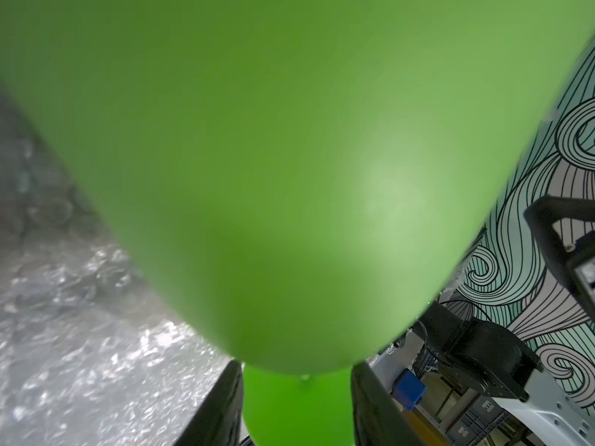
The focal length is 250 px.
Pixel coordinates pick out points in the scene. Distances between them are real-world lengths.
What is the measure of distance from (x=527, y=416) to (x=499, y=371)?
5.6cm

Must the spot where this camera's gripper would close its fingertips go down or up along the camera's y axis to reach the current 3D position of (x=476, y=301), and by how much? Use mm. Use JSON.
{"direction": "down", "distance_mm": 143}

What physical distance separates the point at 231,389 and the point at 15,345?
0.070m

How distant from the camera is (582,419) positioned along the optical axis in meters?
0.308

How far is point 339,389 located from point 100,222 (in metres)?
0.106

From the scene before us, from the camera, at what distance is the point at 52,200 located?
0.069 meters

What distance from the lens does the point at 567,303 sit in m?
0.516

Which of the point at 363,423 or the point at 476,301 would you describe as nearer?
the point at 363,423

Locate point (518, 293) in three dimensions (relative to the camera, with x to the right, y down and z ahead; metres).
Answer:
(0.513, 0.154, 0.579)

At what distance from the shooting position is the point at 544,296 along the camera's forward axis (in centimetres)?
54.3

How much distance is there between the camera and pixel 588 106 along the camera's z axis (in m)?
0.427

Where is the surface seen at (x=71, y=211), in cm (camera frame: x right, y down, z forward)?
(-6.6, -0.3, 7.2)

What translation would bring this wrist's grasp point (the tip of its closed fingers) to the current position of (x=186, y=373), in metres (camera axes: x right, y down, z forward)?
(-0.060, 0.025, 0.040)

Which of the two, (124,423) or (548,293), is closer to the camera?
(124,423)

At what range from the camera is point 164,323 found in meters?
0.111

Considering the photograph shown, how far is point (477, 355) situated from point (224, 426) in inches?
15.66

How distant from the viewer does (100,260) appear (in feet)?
0.272

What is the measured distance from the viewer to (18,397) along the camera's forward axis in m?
0.085

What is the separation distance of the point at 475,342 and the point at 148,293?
42.4 cm

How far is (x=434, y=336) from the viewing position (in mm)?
389

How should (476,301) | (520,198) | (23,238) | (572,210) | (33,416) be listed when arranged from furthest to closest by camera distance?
(476,301), (520,198), (572,210), (33,416), (23,238)

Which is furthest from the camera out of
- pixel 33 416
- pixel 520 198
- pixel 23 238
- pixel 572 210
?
pixel 520 198

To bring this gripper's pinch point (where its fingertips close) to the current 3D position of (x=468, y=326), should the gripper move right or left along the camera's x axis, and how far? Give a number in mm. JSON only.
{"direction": "right", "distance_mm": 259}

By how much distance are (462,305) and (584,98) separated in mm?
488

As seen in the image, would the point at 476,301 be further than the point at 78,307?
Yes

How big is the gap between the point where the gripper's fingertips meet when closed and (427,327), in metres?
0.386

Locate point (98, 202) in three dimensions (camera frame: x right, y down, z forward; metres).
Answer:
(-0.058, -0.005, 0.072)
